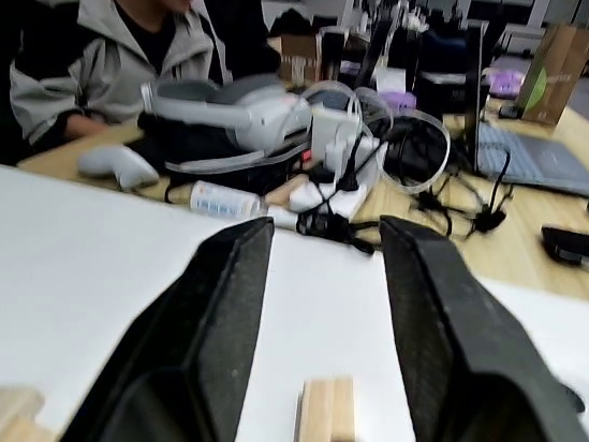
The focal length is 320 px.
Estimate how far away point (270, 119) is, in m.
0.492
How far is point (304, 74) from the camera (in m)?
1.186
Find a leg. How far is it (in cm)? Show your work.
Location: (327, 410)
Edge pixels: (298, 409), (354, 409)
Apparent size = 354 - 298 = 56 px
Real size ≈ 3.8 cm
Depth = focal length · real size / apparent size = 320 · 3.8 / 56 = 21.7 cm
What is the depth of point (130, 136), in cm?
67.7
